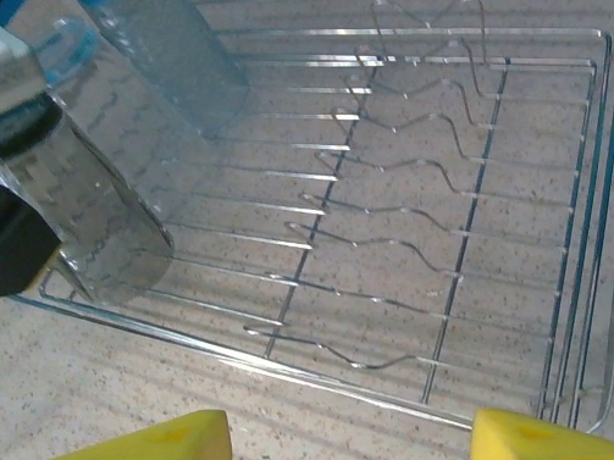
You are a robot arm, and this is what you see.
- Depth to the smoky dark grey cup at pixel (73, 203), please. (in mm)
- About 316 mm.
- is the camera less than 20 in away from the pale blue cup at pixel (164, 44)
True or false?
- True.
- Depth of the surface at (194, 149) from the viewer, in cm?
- About 48 cm.
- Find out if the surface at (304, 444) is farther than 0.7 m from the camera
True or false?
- False.
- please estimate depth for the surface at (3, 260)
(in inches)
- About 10 in.
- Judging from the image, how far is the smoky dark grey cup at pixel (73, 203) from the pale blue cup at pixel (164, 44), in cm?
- About 15 cm.
